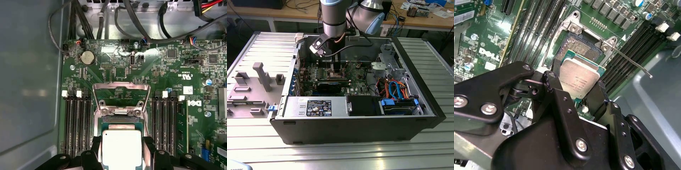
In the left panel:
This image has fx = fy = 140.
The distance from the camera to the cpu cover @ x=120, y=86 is 20.3 cm.
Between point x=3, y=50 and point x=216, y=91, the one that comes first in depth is point x=3, y=50.
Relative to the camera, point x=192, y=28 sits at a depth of 21.7 cm.
